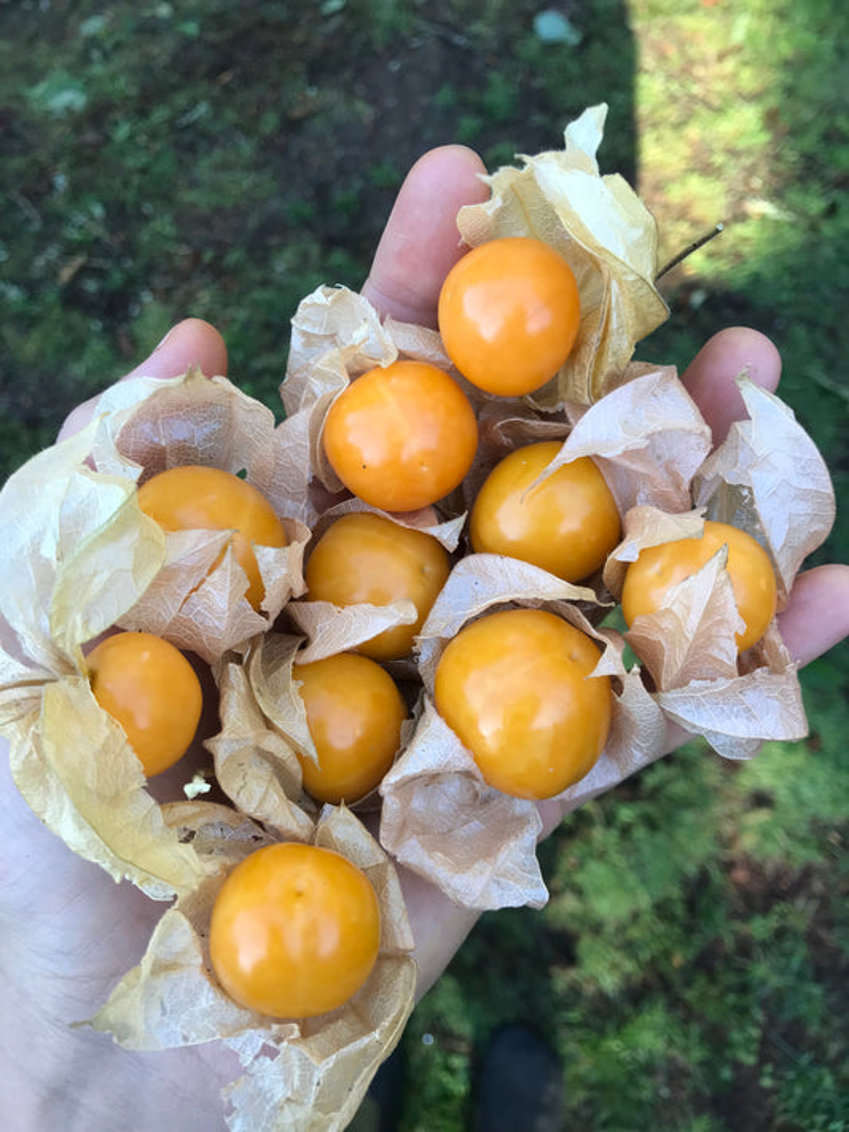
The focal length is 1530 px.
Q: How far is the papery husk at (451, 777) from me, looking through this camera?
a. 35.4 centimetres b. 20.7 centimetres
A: b
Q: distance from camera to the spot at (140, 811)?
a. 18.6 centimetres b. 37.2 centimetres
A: a
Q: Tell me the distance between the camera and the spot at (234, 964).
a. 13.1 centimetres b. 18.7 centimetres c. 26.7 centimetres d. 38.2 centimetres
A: b
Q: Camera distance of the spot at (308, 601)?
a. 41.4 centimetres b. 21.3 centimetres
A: b
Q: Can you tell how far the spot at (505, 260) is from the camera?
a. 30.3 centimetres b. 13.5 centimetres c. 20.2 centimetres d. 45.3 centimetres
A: c
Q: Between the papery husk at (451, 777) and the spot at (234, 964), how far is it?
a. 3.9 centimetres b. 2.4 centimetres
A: a
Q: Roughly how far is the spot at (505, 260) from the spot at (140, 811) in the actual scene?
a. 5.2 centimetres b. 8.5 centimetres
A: b
